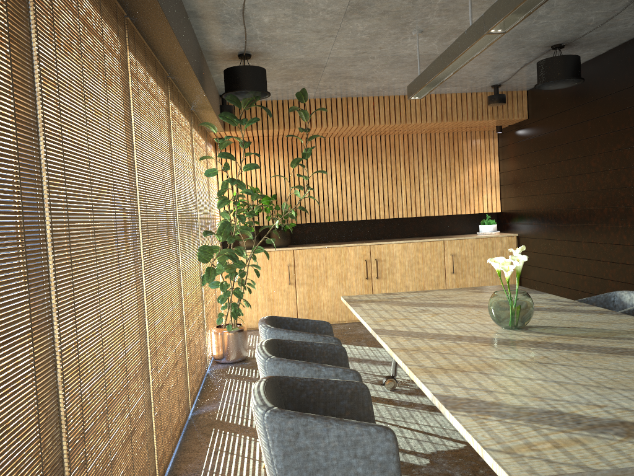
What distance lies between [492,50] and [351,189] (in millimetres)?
3737

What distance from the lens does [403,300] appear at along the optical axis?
5.05 metres

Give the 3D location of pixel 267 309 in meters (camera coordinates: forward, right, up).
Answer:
(8.74, -0.79, -1.14)

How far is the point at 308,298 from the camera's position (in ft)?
28.8

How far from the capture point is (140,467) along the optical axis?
3.14m

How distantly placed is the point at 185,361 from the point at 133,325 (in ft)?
6.04

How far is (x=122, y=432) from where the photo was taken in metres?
2.82

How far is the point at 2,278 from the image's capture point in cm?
167

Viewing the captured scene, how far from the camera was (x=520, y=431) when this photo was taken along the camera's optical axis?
2004 mm

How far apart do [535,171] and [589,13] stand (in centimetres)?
347

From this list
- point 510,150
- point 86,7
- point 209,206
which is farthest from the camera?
point 510,150

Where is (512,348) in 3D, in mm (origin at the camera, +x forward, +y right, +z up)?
(3174, 1129, -635)

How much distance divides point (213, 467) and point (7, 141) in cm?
294

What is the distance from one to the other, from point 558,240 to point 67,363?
717 centimetres

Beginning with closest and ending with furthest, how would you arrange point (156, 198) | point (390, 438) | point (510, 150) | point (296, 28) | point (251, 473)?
1. point (390, 438)
2. point (251, 473)
3. point (156, 198)
4. point (296, 28)
5. point (510, 150)

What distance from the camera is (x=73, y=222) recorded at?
2301mm

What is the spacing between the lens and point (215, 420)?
486cm

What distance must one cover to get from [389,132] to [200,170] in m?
3.60

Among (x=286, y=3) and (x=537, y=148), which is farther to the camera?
(x=537, y=148)

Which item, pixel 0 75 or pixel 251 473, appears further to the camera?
pixel 251 473

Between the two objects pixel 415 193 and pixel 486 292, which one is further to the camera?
pixel 415 193

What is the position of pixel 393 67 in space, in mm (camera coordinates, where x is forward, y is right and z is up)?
(6673, 929, 2066)

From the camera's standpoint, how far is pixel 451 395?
95.5 inches
